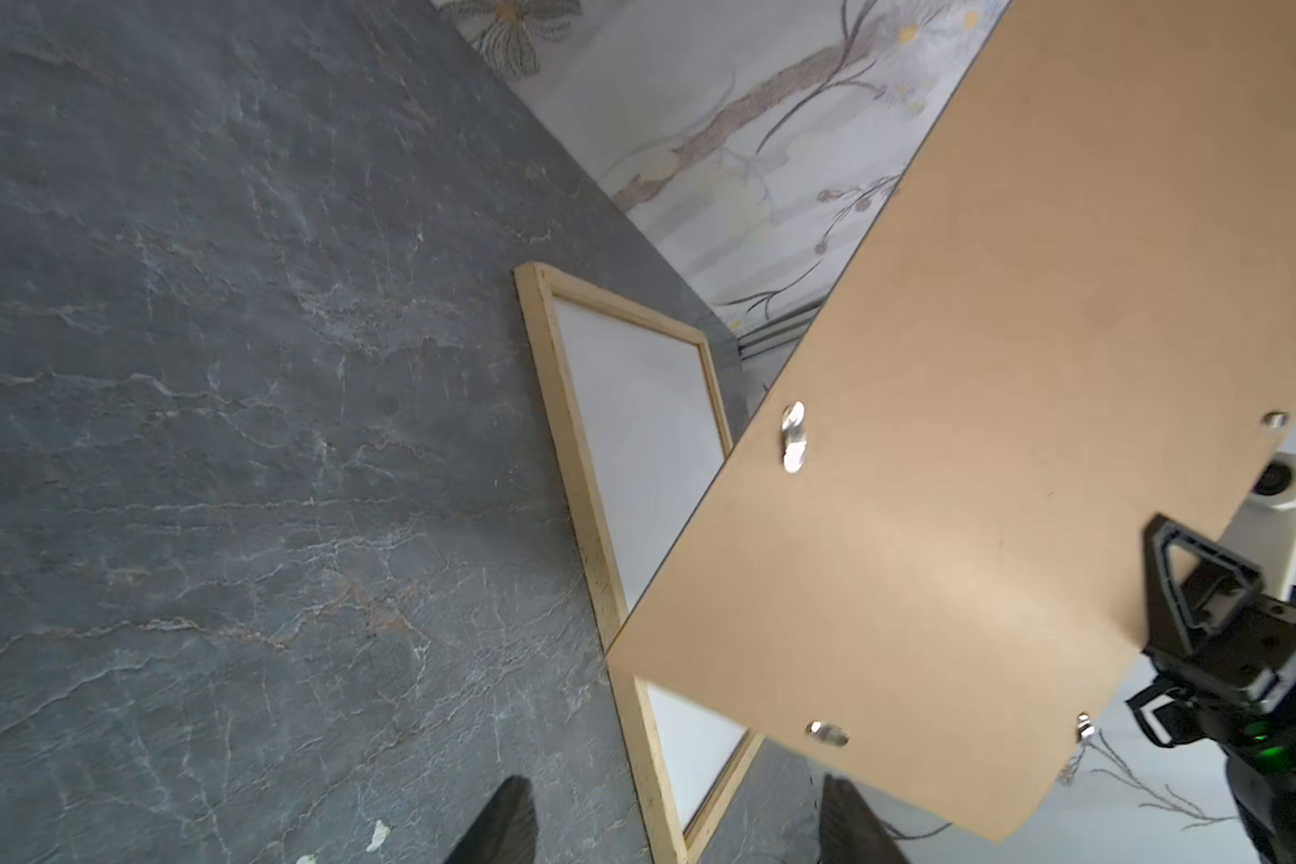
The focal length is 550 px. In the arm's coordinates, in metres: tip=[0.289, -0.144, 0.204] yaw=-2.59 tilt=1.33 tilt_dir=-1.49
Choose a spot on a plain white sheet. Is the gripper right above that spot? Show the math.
Plain white sheet: at (637, 425)
Going straight down, the gripper lands at: (136, 839)
Offset right in the image ≈ 0.248 m
Offset up in the image ≈ 0.324 m
Image right, in the arm's axes = (cos(yaw), sin(yaw)) = (cos(-2.59), sin(-2.59)) = (-0.852, -0.524)
Image up, in the arm's axes = (-sin(yaw), cos(yaw)) = (0.524, -0.852)
Move = offset right × image right + offset up × image up = 0.248 × (-0.852, -0.524) + 0.324 × (0.524, -0.852) = (-0.042, -0.406) m
New position = tip + move = (0.289, -0.144) + (-0.042, -0.406) = (0.247, -0.550) m
Length of the move = √((-0.042)² + (-0.406)²) = 0.408 m
Lined up (within 0.02 m)? 0.408 ≥ 0.02, so no
